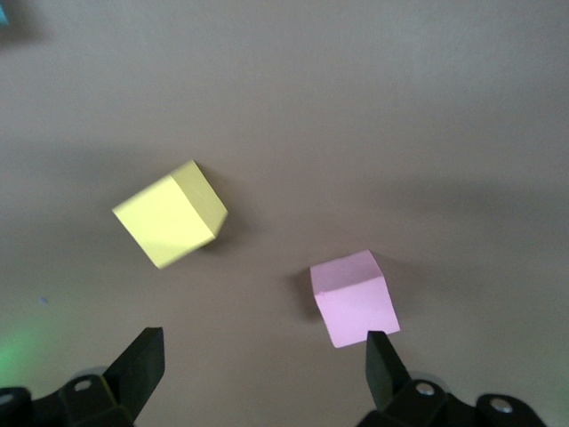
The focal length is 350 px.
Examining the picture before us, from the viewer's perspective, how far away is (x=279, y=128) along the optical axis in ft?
1.032

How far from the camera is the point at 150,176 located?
1.089ft

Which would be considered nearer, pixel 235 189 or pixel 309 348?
pixel 235 189

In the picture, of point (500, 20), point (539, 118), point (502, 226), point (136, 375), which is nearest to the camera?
point (136, 375)

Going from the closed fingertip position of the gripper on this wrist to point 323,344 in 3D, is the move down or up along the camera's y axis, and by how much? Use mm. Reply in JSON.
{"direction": "down", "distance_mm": 83}

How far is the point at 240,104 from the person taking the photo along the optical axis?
1.011ft

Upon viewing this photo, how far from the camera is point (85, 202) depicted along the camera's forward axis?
342mm

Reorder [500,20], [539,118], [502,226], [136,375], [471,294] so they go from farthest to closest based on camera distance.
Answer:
[471,294]
[502,226]
[539,118]
[500,20]
[136,375]

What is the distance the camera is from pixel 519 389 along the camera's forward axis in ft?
1.337

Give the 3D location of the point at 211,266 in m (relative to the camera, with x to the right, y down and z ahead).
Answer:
(-0.080, 0.052, 0.362)

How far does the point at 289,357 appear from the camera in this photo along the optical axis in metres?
0.398

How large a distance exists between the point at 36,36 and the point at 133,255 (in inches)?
8.38

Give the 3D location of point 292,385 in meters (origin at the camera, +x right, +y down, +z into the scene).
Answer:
(0.007, 0.201, 0.411)

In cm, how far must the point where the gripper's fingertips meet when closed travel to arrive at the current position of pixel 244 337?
24.1

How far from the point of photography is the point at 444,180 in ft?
1.073

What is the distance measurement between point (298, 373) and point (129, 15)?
399mm

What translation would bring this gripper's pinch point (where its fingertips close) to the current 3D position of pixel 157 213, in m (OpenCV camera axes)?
(-0.094, -0.066, 0.113)

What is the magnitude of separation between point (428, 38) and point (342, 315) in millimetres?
250

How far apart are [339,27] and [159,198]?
205 millimetres

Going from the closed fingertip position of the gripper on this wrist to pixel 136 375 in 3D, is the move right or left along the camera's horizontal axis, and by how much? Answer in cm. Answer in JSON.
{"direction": "left", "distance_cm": 4.4}

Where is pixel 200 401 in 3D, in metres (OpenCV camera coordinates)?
(-0.107, 0.227, 0.422)

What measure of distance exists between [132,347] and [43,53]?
29.7 cm

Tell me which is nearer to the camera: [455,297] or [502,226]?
[502,226]

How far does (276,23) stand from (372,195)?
0.174 m

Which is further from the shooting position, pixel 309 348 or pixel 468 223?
pixel 309 348

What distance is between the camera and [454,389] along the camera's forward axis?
16.09 inches

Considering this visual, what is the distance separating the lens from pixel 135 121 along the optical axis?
315 millimetres
